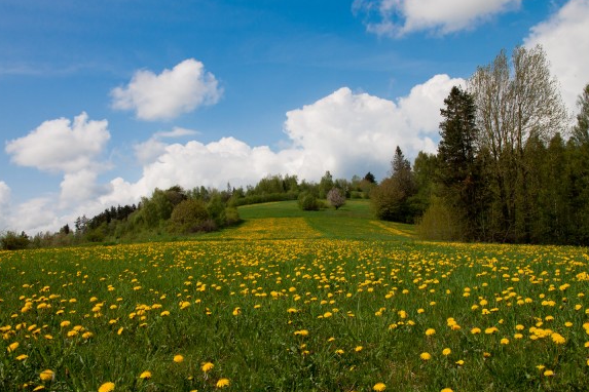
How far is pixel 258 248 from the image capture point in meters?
15.1

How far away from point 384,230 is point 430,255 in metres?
45.8

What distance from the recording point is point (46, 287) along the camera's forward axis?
6.13 meters

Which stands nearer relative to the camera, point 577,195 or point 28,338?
point 28,338

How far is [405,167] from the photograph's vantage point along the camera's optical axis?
256 feet

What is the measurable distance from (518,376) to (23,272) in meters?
9.48

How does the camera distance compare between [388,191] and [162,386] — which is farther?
[388,191]

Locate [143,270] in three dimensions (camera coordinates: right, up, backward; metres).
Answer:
(-3.65, -1.80, -8.82)

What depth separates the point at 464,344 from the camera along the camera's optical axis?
3723 mm

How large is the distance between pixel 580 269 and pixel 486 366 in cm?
592

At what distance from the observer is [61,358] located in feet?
10.5

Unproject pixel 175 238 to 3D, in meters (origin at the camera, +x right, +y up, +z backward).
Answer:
(-10.44, -3.74, -31.95)

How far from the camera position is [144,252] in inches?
545

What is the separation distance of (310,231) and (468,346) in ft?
152

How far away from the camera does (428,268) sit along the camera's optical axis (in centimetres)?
783

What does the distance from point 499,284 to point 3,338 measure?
22.1 ft

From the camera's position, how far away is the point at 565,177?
28119 mm

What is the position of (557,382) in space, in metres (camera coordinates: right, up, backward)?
(2.06, -1.46, -2.94)

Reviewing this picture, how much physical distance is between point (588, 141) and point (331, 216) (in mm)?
49795

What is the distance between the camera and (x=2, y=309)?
17.5 ft

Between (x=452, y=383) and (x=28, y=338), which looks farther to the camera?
(x=28, y=338)

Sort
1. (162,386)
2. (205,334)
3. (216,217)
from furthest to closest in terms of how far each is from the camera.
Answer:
(216,217) > (205,334) > (162,386)

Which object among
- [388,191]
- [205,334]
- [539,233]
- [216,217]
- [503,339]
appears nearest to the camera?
[503,339]
